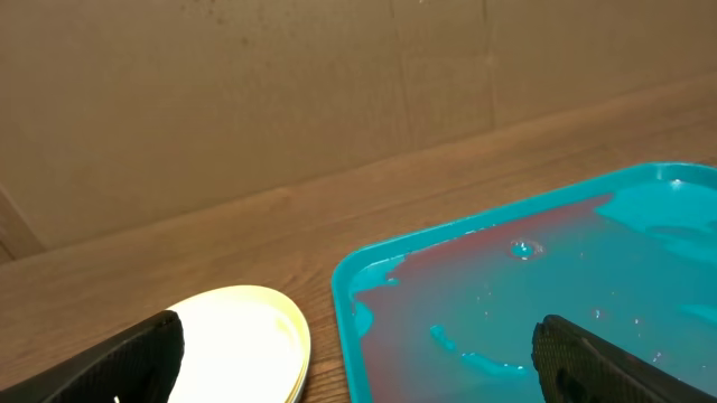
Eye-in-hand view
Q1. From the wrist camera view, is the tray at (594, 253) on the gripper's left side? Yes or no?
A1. No.

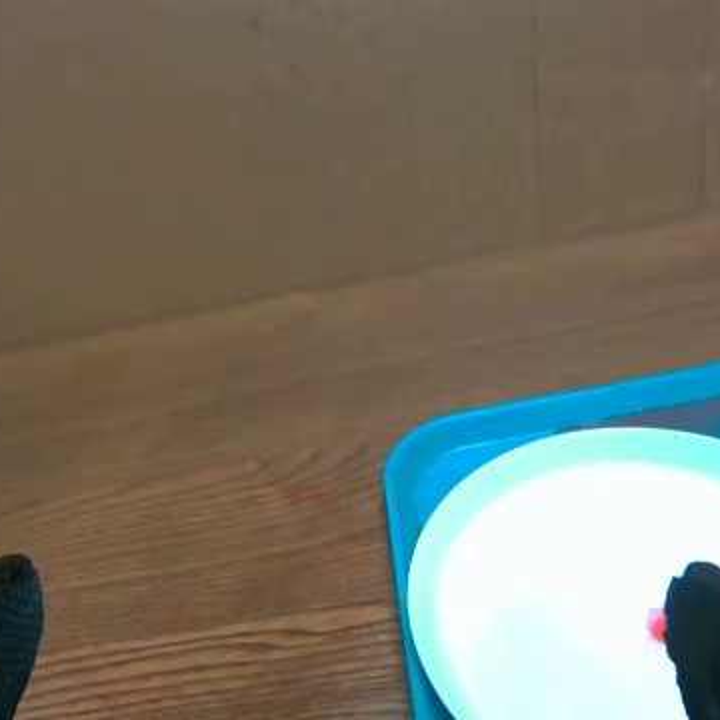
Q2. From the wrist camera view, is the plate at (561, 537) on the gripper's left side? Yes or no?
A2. No.

